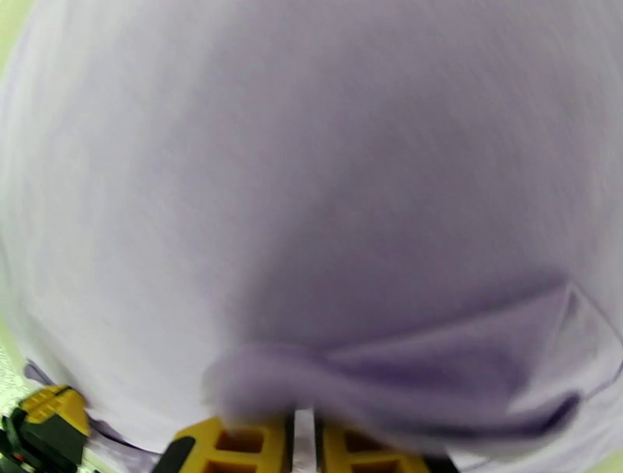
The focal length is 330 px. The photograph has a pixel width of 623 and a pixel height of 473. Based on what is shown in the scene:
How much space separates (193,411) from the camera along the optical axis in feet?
0.439

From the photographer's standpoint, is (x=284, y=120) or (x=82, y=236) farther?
(x=82, y=236)

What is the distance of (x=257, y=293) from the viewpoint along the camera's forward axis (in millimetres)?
96

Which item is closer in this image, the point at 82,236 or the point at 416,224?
the point at 416,224

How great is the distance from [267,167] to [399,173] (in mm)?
33

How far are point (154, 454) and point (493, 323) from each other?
25.1 centimetres

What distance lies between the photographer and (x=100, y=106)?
0.312 feet

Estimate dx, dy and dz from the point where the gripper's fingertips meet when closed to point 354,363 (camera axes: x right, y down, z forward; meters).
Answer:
(0.011, -0.013, 0.001)

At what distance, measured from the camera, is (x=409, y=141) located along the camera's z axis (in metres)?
0.068

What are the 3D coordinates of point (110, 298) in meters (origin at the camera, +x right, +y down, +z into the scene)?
(-0.090, 0.026, 0.127)

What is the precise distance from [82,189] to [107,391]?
5.66 inches

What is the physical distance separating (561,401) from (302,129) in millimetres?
119

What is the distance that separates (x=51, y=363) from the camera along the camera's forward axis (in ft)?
0.709

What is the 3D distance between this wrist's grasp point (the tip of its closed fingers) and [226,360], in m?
0.039

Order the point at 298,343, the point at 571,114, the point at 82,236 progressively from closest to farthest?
the point at 571,114
the point at 298,343
the point at 82,236

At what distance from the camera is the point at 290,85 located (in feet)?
0.238

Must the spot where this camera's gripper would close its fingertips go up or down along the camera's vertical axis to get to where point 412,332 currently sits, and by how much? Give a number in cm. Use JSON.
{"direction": "up", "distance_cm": 2.4}

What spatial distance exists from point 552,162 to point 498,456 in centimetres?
10.5

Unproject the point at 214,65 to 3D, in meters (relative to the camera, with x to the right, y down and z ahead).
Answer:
(-0.026, -0.047, 0.077)

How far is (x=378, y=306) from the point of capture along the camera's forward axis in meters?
0.084

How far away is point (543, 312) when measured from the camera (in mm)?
68

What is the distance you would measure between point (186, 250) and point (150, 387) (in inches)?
3.69

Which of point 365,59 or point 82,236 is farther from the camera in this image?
point 82,236

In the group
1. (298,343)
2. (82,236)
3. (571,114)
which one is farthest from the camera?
(82,236)

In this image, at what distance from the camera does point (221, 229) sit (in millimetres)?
93

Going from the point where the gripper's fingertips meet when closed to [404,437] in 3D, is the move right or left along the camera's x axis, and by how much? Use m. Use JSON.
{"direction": "right", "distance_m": 0.019}

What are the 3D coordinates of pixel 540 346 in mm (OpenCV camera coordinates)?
(66, 30, 71)
